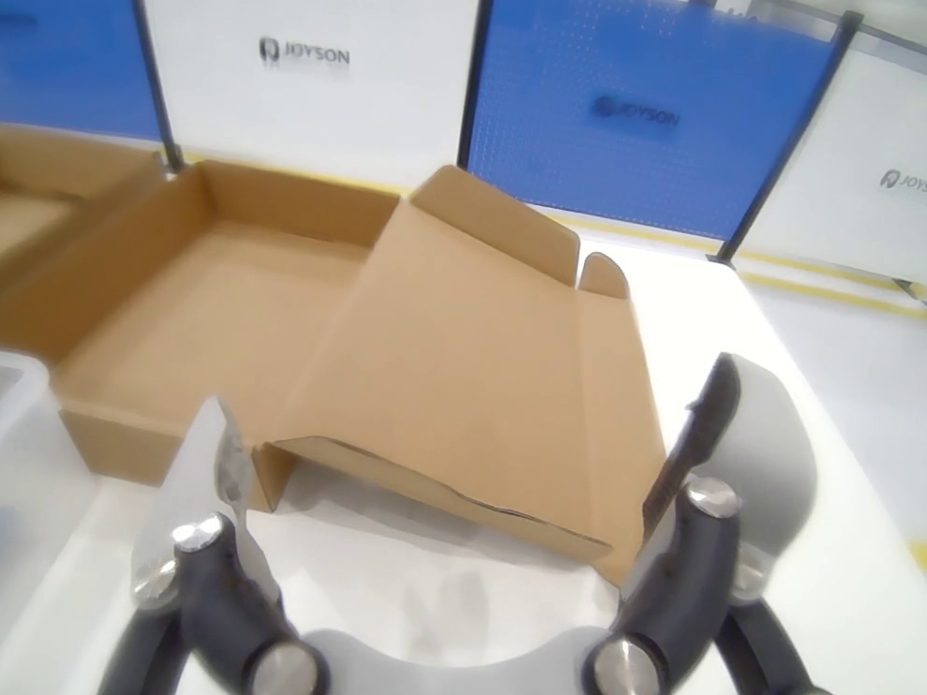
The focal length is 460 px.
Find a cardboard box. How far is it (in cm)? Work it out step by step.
Location: (423, 345)
Endpoints: (35, 269), (652, 399)
Size in the image = √((652 − 35)² + (399 − 269)²) = 631 px
Physical size ≈ 48.8 cm
Depth = focal length × physical size ÷ size in the image = 460 × 48.8 ÷ 631 = 35.6 cm
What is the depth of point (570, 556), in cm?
28.4
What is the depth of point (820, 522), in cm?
33.2
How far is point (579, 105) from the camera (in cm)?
205.5
